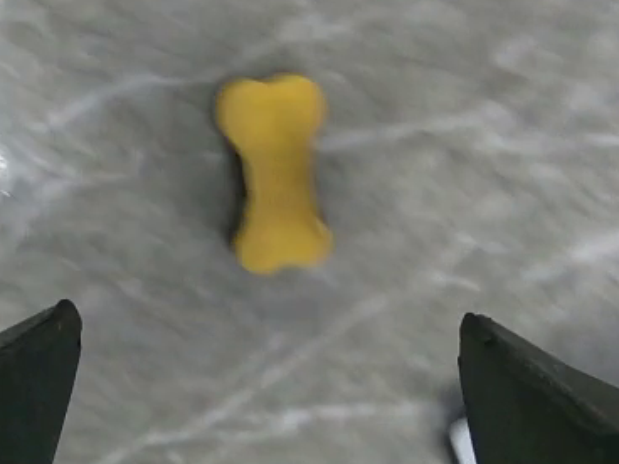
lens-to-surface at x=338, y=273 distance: 0.288 metres
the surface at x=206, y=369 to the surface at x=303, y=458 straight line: 0.074 metres
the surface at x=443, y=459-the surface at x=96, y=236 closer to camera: the surface at x=96, y=236
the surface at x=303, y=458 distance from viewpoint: 0.319 metres
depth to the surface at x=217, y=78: 0.245 metres
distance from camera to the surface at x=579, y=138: 0.297 metres
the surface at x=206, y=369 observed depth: 0.287 metres
